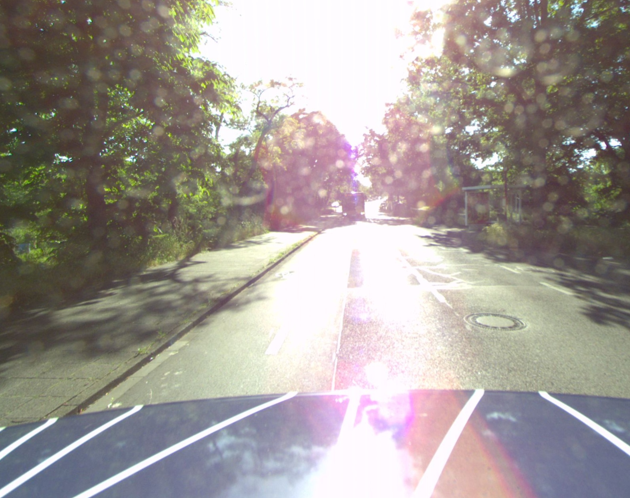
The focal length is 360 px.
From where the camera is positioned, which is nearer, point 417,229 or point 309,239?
point 309,239

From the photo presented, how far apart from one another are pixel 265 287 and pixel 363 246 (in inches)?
276

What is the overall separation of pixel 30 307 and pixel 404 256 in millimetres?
8648

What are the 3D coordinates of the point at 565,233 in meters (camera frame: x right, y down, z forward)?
(9.04, -0.52, 12.09)

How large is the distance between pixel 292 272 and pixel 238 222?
37.3ft

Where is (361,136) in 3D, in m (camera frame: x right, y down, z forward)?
(6.36, -14.97, 46.79)

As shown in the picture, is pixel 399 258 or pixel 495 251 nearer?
pixel 399 258

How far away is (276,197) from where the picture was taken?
4024 cm

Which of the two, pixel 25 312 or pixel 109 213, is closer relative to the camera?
pixel 25 312

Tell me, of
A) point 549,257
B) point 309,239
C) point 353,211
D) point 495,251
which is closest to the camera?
point 549,257

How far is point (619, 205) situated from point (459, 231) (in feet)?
36.5

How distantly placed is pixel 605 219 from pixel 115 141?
1013 inches

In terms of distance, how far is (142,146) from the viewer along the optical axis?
1137 cm

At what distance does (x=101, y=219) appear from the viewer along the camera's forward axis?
33.0 feet

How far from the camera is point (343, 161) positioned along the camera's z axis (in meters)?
42.8

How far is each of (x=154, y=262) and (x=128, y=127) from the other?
4.39 m

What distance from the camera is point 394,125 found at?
2575cm

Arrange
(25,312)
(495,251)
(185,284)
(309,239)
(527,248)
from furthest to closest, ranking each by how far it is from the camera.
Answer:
(309,239)
(495,251)
(527,248)
(185,284)
(25,312)

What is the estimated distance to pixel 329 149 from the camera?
4179 centimetres

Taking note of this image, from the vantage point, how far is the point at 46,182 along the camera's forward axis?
10.8 metres

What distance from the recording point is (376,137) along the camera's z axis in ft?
149

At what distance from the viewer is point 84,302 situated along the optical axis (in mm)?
6837

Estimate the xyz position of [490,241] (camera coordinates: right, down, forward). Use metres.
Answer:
(6.75, -0.26, 13.26)
